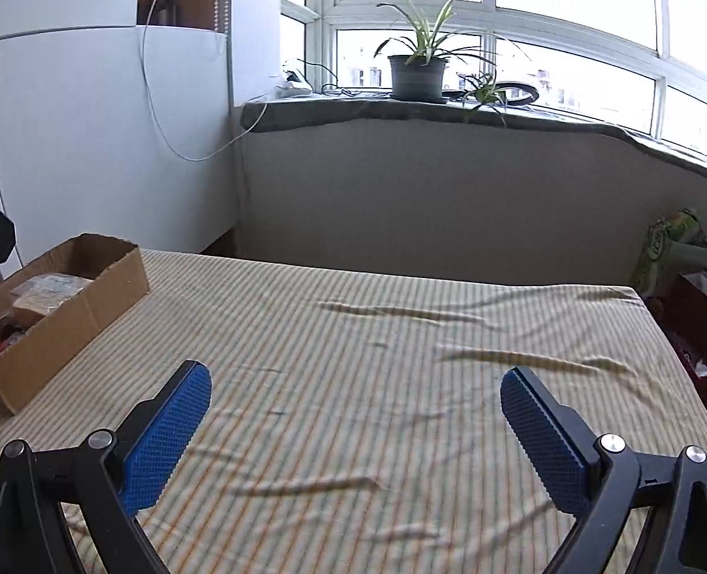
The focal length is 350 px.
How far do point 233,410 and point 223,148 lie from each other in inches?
28.38

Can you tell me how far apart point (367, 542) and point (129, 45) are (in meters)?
0.728

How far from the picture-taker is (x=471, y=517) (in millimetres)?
179

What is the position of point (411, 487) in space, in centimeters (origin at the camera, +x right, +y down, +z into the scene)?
(3.8, 13.2, 20.3)

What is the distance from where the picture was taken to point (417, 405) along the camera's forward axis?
265 millimetres

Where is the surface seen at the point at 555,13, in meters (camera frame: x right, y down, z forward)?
(0.870, -1.144, 0.968)

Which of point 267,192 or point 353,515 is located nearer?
point 353,515

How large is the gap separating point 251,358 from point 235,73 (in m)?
0.757

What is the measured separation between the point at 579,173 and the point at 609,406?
0.616 m

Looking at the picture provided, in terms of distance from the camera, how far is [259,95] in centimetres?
86.6

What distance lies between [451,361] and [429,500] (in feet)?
0.458

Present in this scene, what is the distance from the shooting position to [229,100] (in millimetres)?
749

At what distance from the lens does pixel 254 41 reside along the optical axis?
0.763 meters

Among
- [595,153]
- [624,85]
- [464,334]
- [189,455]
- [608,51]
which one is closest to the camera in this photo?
[189,455]

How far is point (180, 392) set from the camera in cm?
8.8

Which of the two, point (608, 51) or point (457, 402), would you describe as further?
point (608, 51)

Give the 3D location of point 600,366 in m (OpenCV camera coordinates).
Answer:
(0.243, 0.082, 0.280)

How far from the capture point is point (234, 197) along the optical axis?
0.871 meters

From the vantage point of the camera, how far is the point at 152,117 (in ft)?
1.727

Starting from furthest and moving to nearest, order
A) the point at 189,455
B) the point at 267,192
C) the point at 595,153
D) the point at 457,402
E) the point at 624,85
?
the point at 624,85 → the point at 267,192 → the point at 595,153 → the point at 457,402 → the point at 189,455

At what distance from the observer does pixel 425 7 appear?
1087 millimetres

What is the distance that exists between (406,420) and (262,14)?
104.8 cm

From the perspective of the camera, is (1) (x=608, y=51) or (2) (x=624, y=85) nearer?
(1) (x=608, y=51)
